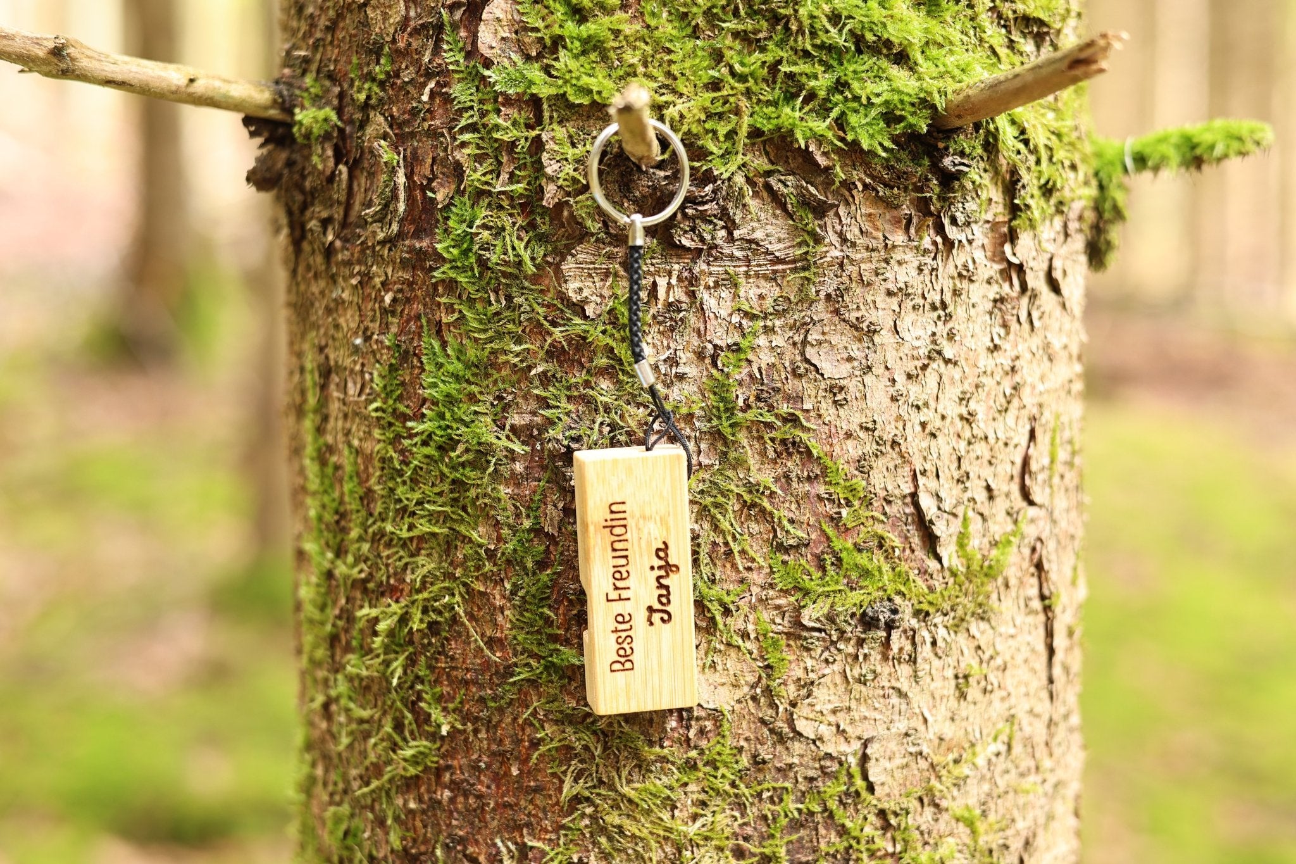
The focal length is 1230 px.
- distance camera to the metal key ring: 11 in
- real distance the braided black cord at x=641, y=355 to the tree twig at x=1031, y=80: 4 in
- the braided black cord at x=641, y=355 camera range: 11 in
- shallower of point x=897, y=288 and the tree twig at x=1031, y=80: the tree twig at x=1031, y=80
